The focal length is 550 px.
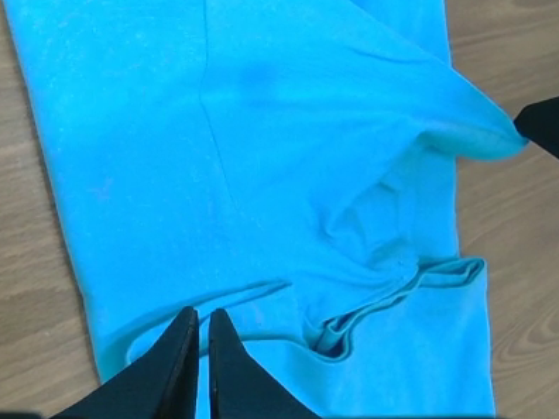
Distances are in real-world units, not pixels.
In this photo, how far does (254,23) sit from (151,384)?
200 mm

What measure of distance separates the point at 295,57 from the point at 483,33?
0.143m

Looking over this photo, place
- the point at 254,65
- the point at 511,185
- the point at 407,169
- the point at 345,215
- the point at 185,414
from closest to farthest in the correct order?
the point at 185,414 < the point at 254,65 < the point at 345,215 < the point at 407,169 < the point at 511,185

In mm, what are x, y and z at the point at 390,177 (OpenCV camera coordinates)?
(56, -16, 291)

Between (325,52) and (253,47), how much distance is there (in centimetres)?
3.7

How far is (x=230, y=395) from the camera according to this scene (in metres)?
0.084

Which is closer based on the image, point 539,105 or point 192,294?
point 192,294

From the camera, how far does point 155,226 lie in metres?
0.229

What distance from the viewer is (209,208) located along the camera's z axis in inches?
9.47

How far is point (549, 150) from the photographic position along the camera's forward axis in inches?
10.98

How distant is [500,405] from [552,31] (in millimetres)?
242

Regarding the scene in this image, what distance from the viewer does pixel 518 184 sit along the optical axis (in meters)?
0.363

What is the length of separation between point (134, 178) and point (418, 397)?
0.640 ft

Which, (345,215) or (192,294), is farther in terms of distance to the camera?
(345,215)

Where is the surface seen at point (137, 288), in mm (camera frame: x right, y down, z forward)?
(-59, 33, 223)

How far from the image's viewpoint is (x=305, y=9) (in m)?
0.265

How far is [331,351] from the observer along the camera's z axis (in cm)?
26.2

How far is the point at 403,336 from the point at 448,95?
12.5cm

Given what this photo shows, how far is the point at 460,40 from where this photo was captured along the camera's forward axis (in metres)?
0.334

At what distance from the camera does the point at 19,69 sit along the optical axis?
0.678 feet

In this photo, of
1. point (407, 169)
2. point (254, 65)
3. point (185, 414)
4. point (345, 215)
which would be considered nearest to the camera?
point (185, 414)

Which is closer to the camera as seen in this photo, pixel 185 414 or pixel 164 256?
pixel 185 414

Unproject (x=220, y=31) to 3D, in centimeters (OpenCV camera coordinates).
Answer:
(-2.6, -7.7, 24.5)
